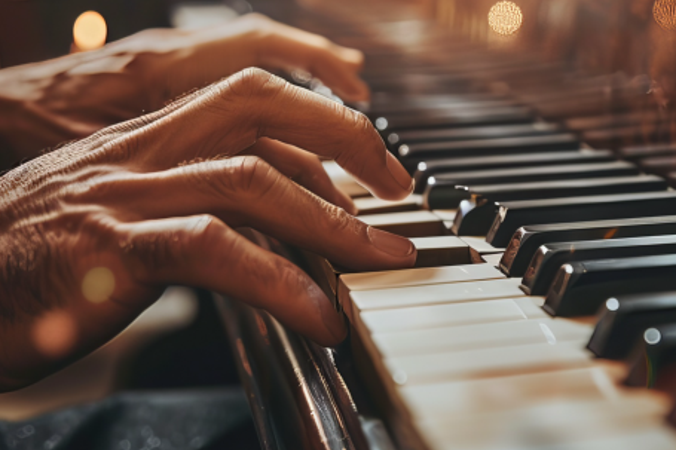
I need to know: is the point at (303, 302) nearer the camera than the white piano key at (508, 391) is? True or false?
False

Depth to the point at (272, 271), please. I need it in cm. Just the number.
29.3

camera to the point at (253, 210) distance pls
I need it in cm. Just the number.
31.1

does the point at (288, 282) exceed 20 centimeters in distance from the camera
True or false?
True

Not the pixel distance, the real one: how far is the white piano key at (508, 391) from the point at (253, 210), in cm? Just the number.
11.0

